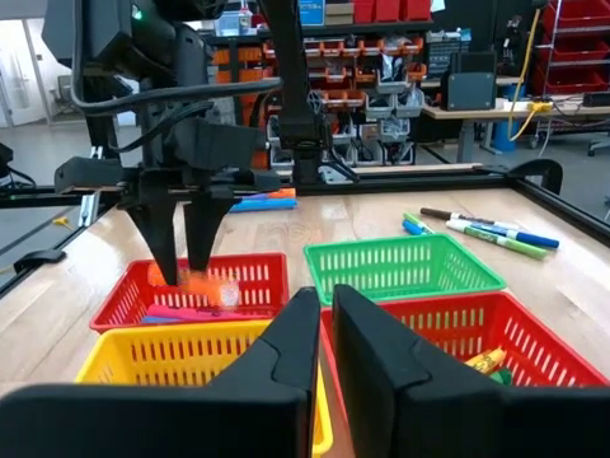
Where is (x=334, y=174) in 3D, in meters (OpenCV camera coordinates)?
(0.054, -0.101, 0.785)

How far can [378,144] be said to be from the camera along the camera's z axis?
2.17 m

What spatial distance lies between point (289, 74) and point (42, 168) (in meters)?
3.23

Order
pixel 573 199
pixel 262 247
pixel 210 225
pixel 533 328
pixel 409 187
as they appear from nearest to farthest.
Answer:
pixel 533 328 → pixel 210 225 → pixel 262 247 → pixel 409 187 → pixel 573 199

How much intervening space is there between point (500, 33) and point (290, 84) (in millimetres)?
3295

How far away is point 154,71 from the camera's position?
29.7 centimetres

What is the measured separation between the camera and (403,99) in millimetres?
2147

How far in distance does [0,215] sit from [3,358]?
3.72m

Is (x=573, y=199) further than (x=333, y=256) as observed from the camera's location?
Yes

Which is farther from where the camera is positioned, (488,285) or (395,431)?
(488,285)

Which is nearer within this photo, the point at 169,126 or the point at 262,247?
the point at 169,126

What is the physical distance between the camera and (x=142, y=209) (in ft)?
1.05

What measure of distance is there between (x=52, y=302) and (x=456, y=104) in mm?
2075

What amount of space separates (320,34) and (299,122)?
1.55 m

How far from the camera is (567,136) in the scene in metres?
4.09

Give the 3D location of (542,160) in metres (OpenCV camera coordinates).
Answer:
(0.409, -0.118, 0.744)

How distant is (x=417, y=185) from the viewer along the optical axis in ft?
2.50

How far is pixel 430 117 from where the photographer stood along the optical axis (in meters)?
2.31

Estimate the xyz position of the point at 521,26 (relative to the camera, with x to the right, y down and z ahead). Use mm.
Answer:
(1552, -1456, 3081)

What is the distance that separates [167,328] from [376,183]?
0.54 metres

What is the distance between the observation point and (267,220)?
0.66 m

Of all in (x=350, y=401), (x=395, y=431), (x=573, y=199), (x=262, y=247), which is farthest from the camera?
(x=573, y=199)

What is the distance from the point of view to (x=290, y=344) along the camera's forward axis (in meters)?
0.07
